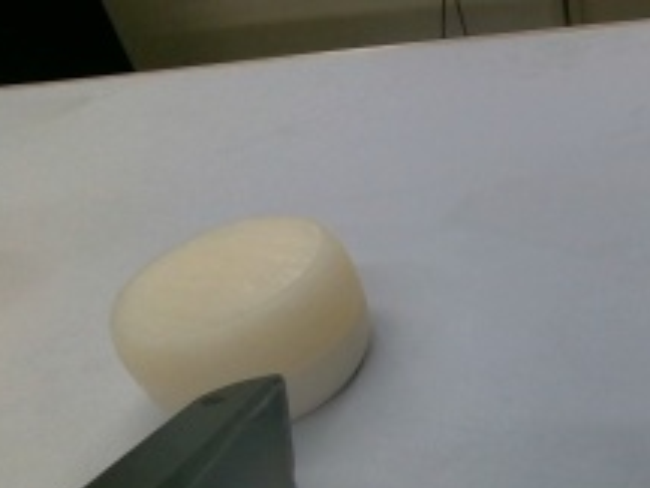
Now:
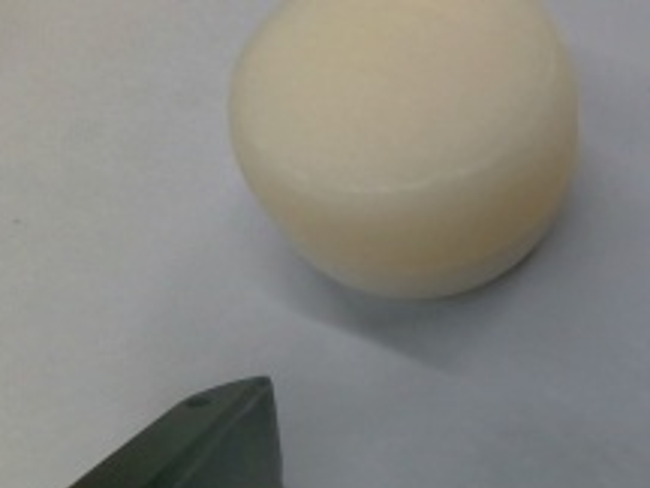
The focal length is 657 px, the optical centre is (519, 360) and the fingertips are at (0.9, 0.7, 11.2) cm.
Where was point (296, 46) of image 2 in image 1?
[155, 278]
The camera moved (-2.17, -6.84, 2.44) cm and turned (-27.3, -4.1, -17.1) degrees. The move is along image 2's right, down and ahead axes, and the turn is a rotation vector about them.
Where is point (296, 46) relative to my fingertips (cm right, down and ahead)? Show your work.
Same point in image 1: (155, 278)
Lens distortion: small
Without the rotation = (155, 278) rotated by (27.3, 4.1, 17.1) degrees = (235, -205)
Parallax in y = -205 − 46 = -251 px
Pixels from centre = -205 − 360 = -565 px
Depth = (focal length × move down − pixels from centre × move ahead) ÷ parallax = (657 × (-6.84) − (-565) × 2.44) ÷ (-251) = (-4493.88 − (-1378.6)) ÷ (-251) = -3115.28 ÷ (-251) = 12.4 cm
Right of the camera = (x − centre x) × depth ÷ focal length = (296 − 519) × 12.4 ÷ 657 = -4.2 cm
Down from the camera = (y − centre y) × depth ÷ focal length = (46 − 360) × 12.4 ÷ 657 = -5.9 cm
From the fingertips = (right, down, depth) − fingertips = (-4.2, -5.9, 12.4) − (0.9, 0.7, 11.2) = (-5.1, -6.6, 1.2) cm
Between the fingers? no
